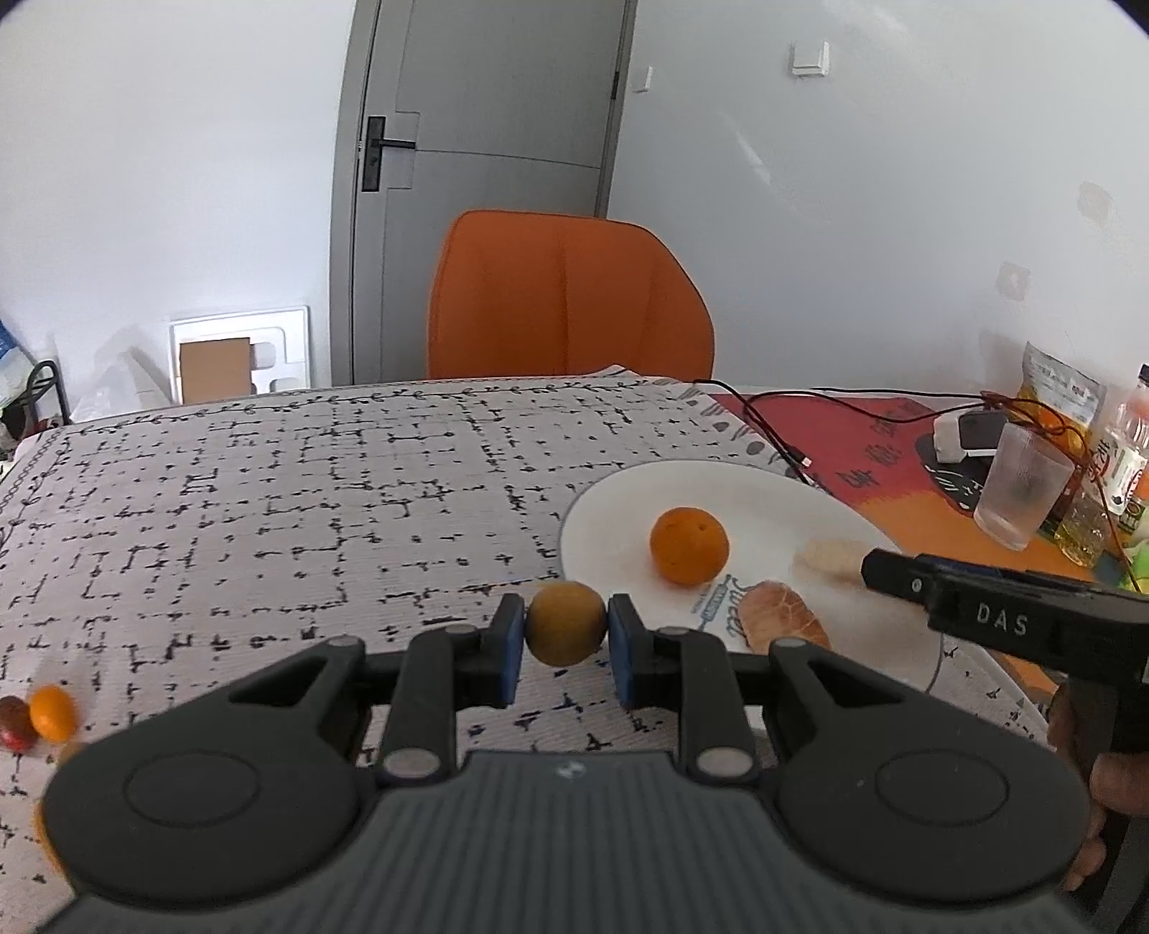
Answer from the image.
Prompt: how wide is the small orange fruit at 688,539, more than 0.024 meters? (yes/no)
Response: Yes.

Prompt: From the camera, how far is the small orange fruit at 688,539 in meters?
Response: Around 0.269 meters.

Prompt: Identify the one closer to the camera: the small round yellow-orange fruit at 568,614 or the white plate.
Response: The small round yellow-orange fruit.

